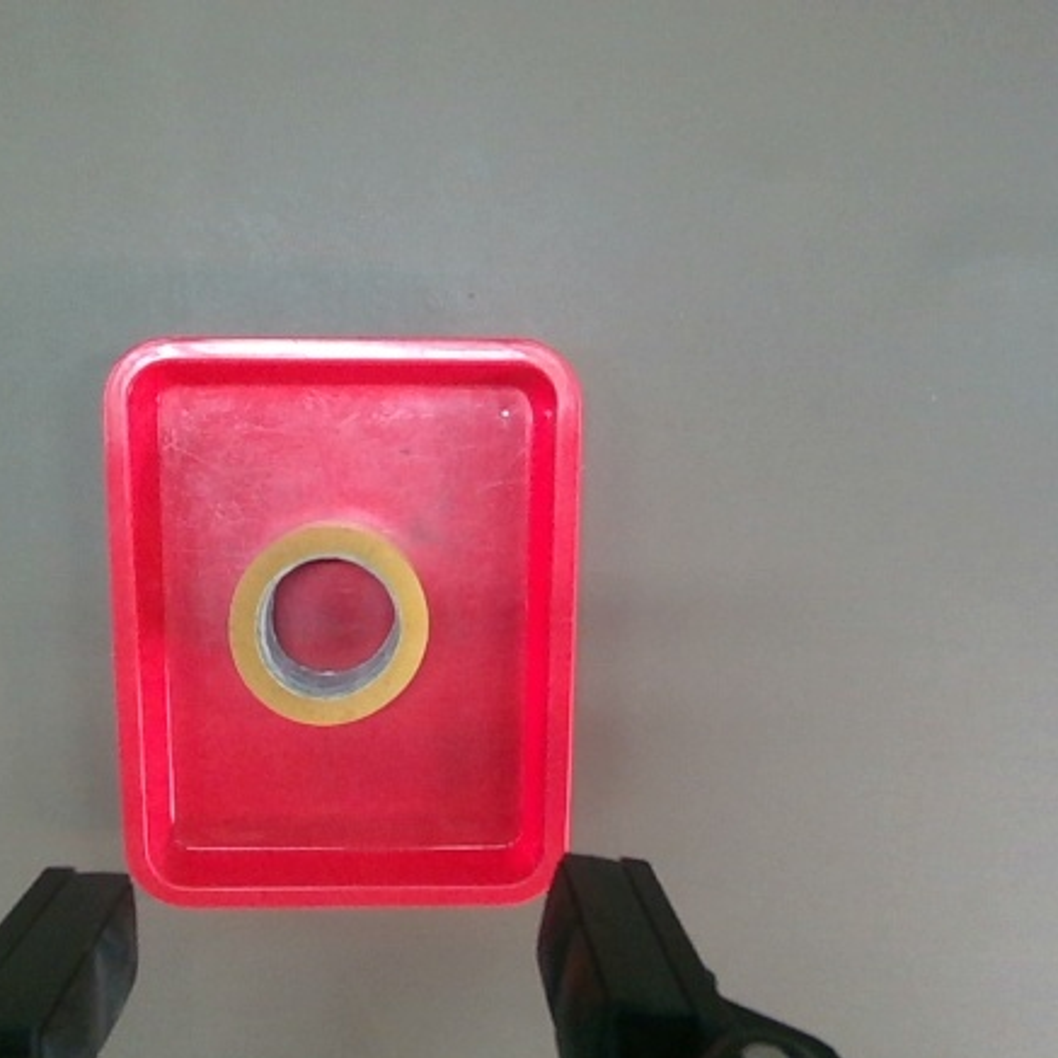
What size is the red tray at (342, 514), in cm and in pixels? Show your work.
Physical size ≈ 33.1 cm
Edge pixels: (343, 342), (343, 904)
Size in the image = 904 − 342 = 562 px
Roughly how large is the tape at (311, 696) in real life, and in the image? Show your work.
Physical size ≈ 11.2 cm
Edge pixels: (328, 524), (328, 725)
Size in the image = 725 − 524 = 201 px
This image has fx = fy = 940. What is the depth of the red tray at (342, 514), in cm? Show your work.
Depth = focal length × physical size ÷ size in the image = 940 × 33.1 ÷ 562 = 55.4 cm
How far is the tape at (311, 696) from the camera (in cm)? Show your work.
Depth = focal length × physical size ÷ size in the image = 940 × 11.2 ÷ 201 = 52.4 cm
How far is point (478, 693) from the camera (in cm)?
57.5
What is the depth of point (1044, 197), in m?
0.53
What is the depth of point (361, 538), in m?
0.51
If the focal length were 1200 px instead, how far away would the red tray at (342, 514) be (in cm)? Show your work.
Depth = focal length × physical size ÷ size in the image = 1200 × 33.1 ÷ 562 = 70.7 cm
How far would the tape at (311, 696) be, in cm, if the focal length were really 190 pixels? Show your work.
Depth = focal length × physical size ÷ size in the image = 190 × 11.2 ÷ 201 = 10.6 cm
